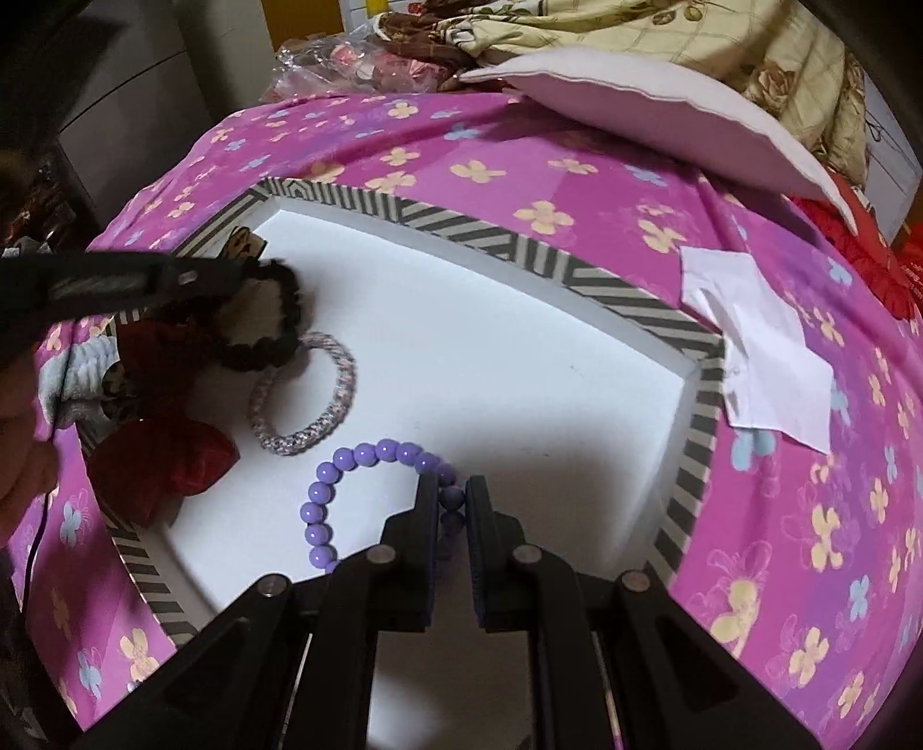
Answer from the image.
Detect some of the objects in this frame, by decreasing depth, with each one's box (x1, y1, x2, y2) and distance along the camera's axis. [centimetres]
- white tray: [123, 180, 721, 750], 15.8 cm
- braided hair tie: [247, 332, 356, 456], 14.6 cm
- red cloth: [87, 320, 238, 526], 12.8 cm

